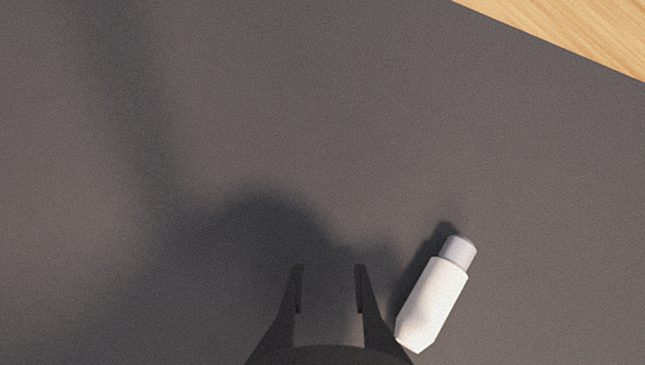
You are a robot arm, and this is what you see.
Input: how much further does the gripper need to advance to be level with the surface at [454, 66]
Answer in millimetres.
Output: 84 mm along the approach axis.
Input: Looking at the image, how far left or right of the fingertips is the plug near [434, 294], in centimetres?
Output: Roughly 4.2 cm to the right for the plug near [434, 294].
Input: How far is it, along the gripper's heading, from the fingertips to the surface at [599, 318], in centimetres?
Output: Still 1.2 cm.
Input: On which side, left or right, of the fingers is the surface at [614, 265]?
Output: Easy: right.
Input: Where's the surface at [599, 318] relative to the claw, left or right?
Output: Looks like right.
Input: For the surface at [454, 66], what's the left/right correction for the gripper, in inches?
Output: Maybe 2.4 in to the right.
